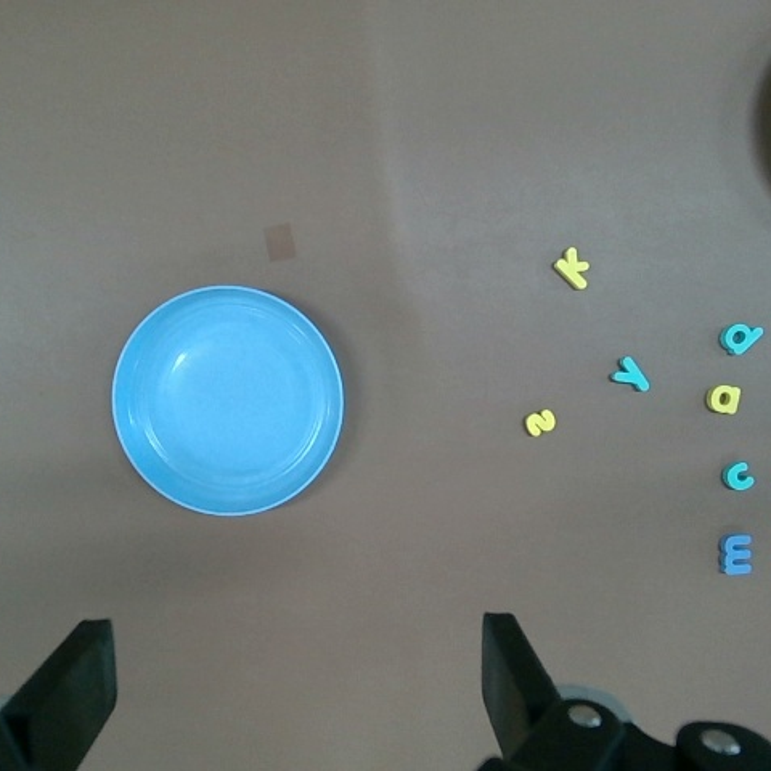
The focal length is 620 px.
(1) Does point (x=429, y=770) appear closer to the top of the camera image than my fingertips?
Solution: No
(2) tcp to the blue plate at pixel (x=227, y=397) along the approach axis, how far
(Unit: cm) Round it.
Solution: 39cm
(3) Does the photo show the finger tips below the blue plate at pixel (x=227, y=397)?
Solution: Yes
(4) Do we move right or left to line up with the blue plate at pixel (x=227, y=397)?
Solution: Left
